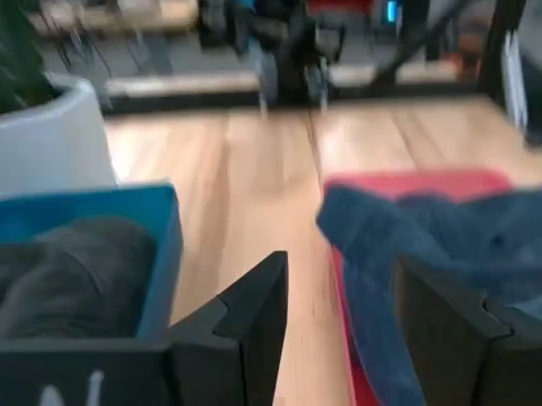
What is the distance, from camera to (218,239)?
0.406 metres

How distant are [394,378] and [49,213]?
35.4 cm

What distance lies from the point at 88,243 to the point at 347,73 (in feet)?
1.930

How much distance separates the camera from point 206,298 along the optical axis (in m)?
0.344

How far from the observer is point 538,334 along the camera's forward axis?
0.056 m

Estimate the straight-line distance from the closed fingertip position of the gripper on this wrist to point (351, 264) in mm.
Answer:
168

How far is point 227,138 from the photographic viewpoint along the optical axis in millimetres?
591

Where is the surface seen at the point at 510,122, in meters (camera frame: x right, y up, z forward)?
(0.395, 0.133, 0.562)

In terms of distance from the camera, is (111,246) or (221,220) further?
(221,220)

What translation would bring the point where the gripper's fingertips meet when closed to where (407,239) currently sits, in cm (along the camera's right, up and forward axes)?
(7.0, -0.5, 12.9)

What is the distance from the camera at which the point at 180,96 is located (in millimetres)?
692

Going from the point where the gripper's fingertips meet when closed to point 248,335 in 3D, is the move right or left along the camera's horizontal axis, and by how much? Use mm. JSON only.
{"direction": "left", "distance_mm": 25}

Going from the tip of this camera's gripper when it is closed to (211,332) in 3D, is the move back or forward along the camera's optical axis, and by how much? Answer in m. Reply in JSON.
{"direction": "back", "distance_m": 0.046}

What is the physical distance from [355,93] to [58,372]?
2.260 feet

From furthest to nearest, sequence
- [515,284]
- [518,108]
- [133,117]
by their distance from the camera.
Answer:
[133,117]
[518,108]
[515,284]

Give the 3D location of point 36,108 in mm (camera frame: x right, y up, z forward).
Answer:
(-234, 95, 392)

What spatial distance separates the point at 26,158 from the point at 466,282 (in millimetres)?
401

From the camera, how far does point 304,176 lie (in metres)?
0.489

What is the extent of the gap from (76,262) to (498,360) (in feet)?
0.936

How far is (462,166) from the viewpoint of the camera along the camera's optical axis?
477 mm

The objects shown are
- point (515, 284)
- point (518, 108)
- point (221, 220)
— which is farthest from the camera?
point (518, 108)

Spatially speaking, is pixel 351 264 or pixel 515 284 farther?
pixel 351 264

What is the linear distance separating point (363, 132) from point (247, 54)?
8.92 inches

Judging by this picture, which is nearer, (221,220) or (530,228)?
(530,228)

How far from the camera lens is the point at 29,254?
270 millimetres

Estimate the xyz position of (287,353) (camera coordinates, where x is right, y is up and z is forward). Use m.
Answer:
(0.014, -0.122, 0.293)

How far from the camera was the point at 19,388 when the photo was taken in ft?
0.123
